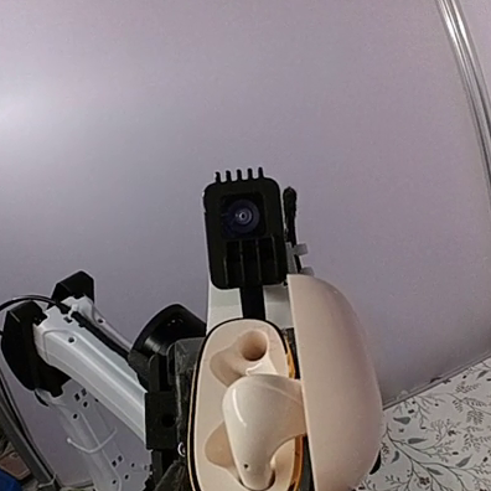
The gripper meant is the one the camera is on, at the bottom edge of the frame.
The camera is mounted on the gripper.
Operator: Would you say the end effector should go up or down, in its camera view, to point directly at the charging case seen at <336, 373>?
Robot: up
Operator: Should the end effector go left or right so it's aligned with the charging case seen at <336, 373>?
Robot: right
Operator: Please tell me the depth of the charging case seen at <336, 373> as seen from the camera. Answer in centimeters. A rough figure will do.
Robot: 7 centimeters
